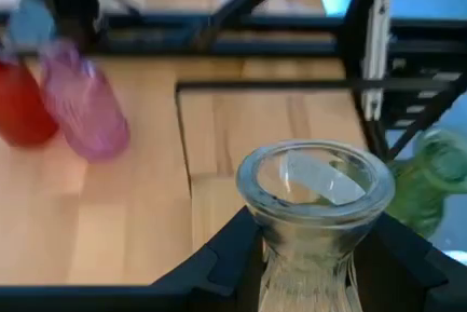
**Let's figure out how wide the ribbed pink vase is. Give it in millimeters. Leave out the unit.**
65

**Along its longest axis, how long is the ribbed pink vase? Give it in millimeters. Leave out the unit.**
130

